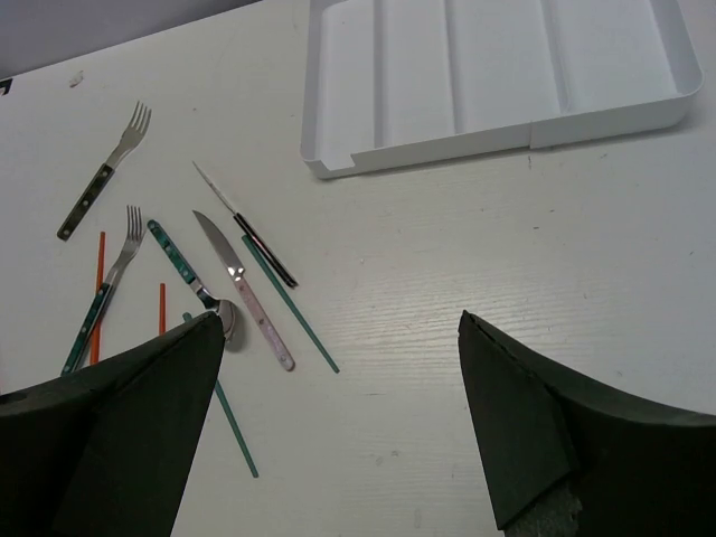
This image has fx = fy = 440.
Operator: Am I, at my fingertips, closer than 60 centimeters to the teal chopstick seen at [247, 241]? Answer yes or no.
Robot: yes
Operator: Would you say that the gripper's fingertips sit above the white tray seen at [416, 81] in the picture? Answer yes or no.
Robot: no
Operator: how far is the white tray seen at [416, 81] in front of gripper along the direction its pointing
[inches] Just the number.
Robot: 15.4
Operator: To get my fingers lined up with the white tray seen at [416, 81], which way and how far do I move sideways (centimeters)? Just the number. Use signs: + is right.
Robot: 6.8
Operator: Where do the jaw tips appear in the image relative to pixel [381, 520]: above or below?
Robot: above
